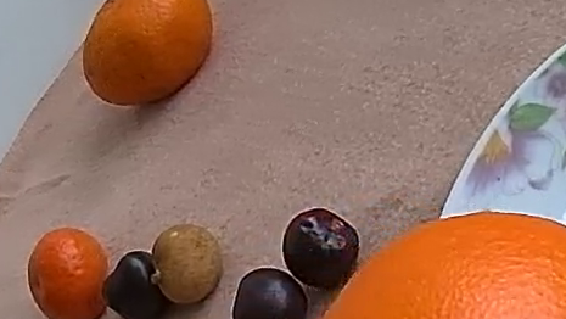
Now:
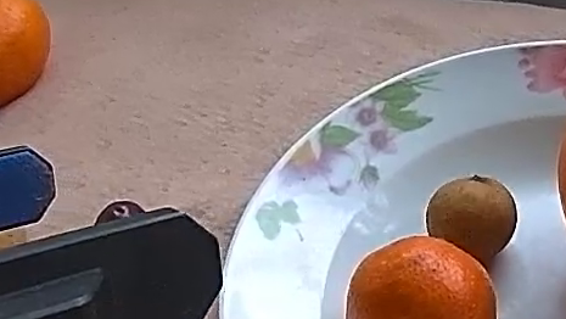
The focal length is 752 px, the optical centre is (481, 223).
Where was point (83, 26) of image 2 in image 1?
out of view
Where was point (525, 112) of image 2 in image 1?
out of view
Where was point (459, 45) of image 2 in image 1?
out of view
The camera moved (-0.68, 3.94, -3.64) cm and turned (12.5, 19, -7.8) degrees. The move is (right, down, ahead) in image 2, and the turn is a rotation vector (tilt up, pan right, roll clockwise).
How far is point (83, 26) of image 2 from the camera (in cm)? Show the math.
In image 1: out of view, so can't triangulate
Depth by eye ≈ 38.5 cm
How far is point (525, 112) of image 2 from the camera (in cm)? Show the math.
In image 1: out of view, so can't triangulate
Depth by eye ≈ 24.5 cm
